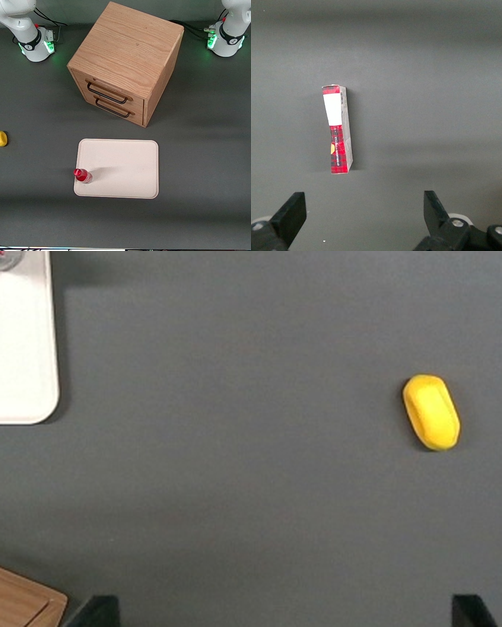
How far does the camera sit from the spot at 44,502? 653 mm.
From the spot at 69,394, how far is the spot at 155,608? 260 mm.
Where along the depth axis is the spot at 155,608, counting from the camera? 666 mm.
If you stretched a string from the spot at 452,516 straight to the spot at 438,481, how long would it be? 44 mm.
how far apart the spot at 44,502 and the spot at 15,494 33 mm.
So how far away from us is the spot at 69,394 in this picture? 625 mm.
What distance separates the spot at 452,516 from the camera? 610 mm.
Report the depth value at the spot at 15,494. 654 mm.
